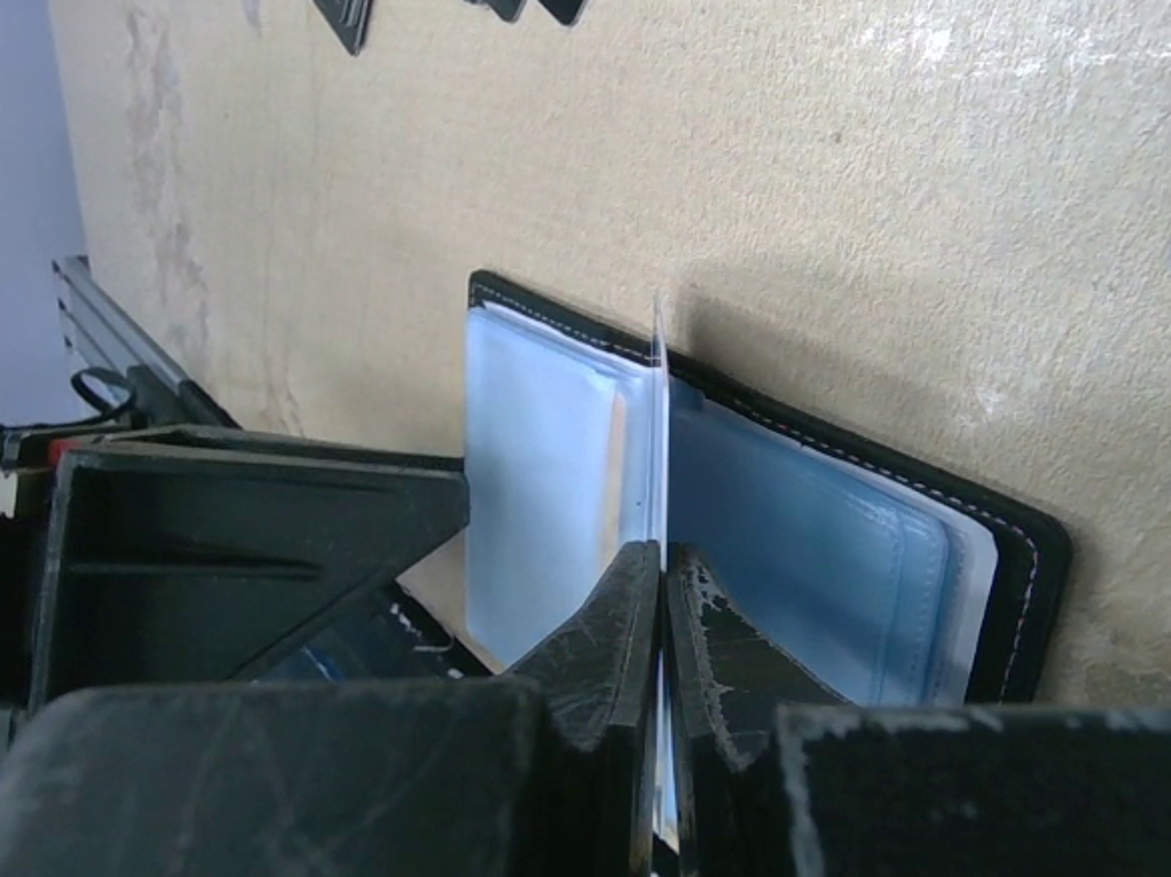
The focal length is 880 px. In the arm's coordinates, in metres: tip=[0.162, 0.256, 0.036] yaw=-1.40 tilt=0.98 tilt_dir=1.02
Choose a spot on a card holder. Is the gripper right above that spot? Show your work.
Card holder: at (888, 564)
Where the gripper would land: (758, 536)
Error right in the image ≈ 0.029 m
Error up in the image ≈ 0.003 m
Image right, in the arm's axes = (cos(yaw), sin(yaw)) = (cos(-1.40), sin(-1.40)) = (0.170, -0.985)
Image up, in the arm's axes = (-sin(yaw), cos(yaw)) = (0.985, 0.170)
Move = error right × image right + error up × image up = 0.029 × (0.170, -0.985) + 0.003 × (0.985, 0.170) = (0.008, -0.028) m
Goal = tip + move = (0.162, 0.256) + (0.008, -0.028) = (0.170, 0.228) m
Length of the move = √(0.008² + (-0.028)²) = 0.029 m
Lined up (within 0.02 m)? 0.029 ≥ 0.02, so no
